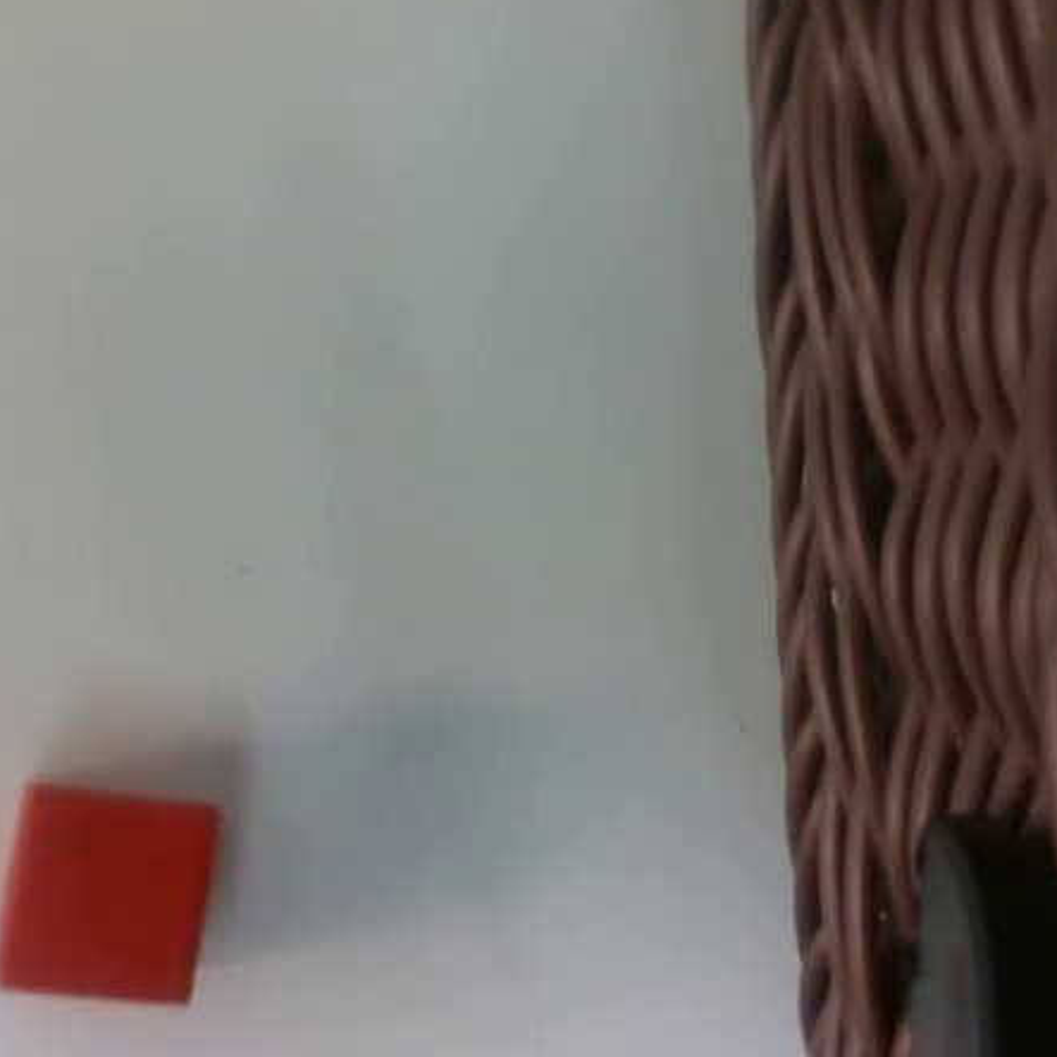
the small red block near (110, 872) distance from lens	22.5 centimeters
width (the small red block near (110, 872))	2.9 centimeters
